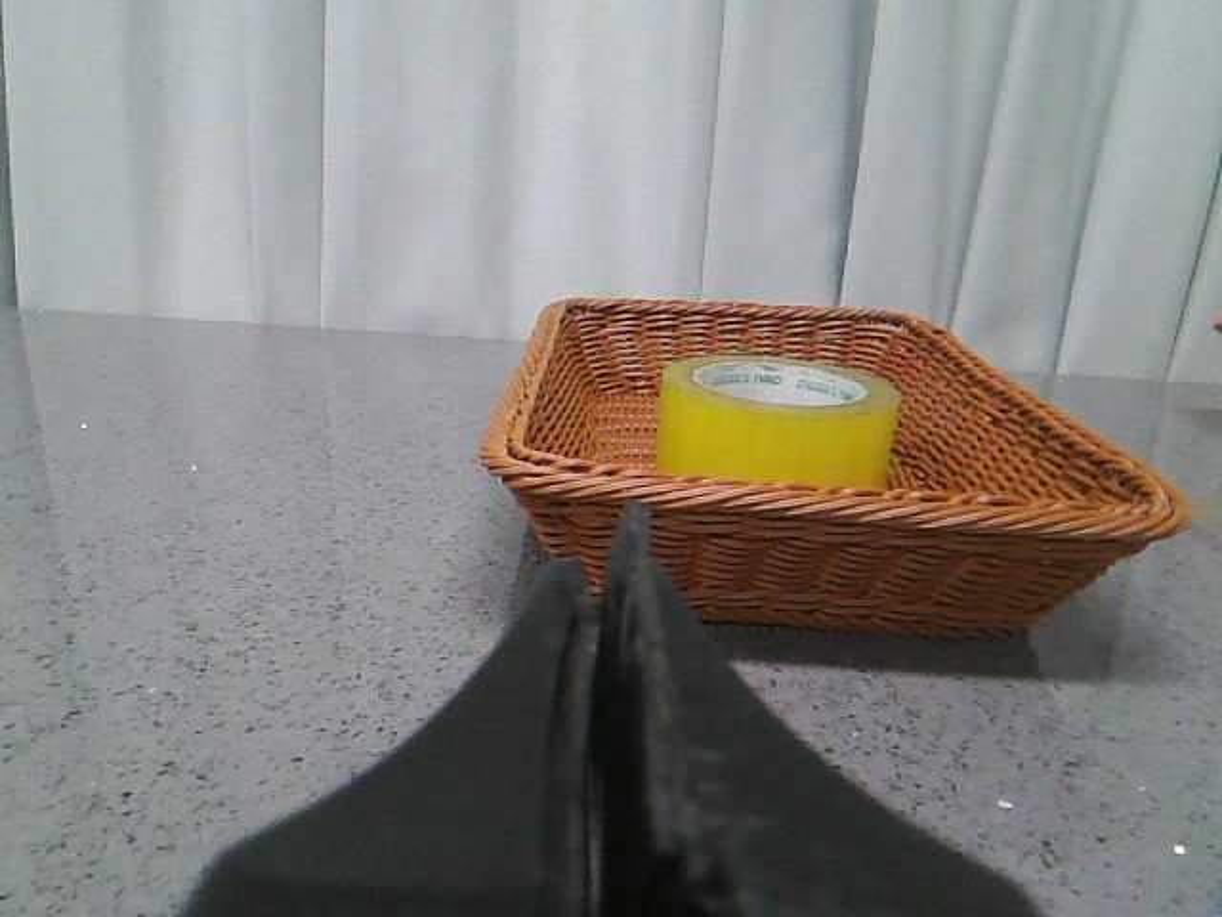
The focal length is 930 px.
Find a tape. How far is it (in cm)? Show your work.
Pixel: (749, 419)
Opposite edges: (659, 411), (895, 429)
Size in the image = √((895 - 659)² + (429 - 411)²) = 237 px
True size ≈ 10.5 cm
Distance = focal length × true size / size in the image = 930 × 10.5 / 237 = 41.2 cm
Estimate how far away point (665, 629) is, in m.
0.096
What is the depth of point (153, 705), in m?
0.284
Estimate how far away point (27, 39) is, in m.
0.723
